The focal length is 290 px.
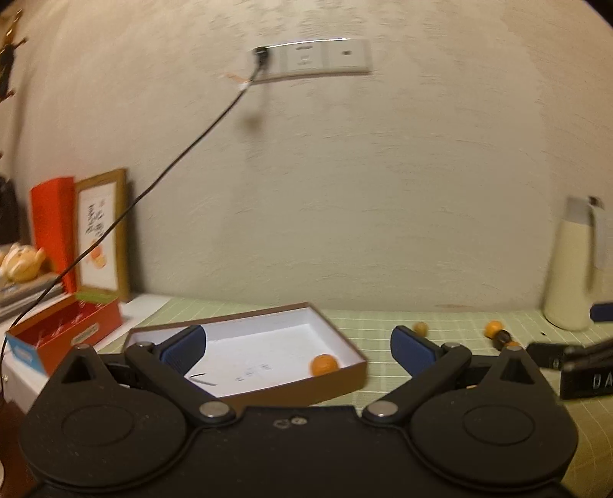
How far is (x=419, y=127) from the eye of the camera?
1.572 feet

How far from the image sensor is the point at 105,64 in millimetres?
576

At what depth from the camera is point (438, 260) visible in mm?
536

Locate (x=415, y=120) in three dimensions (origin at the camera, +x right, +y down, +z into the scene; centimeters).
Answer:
(22.5, -27.1, 47.7)

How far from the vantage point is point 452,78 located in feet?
1.419

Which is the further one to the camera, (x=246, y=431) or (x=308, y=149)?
(x=308, y=149)

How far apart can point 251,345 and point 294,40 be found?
2.017 ft

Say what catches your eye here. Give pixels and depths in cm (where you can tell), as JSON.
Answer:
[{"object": "red carton", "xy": [65, 330]}, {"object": "plush toy", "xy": [21, 260]}, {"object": "cream jug", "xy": [571, 268]}, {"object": "black cable", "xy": [158, 179]}, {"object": "shallow brown box", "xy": [337, 387], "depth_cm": 32.8}]

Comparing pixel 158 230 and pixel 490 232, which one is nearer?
pixel 490 232

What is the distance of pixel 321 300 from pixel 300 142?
1.091 ft

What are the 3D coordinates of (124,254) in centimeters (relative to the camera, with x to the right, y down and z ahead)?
(-44.8, -1.4, 63.3)

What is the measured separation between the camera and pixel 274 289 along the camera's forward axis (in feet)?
2.064

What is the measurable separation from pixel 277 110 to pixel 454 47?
0.415 m

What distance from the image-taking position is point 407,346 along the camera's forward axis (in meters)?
0.120

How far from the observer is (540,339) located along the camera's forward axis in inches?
14.71

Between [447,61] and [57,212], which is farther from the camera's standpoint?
[57,212]

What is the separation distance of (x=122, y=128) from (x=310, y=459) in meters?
0.853

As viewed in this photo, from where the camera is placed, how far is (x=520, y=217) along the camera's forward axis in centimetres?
46.8
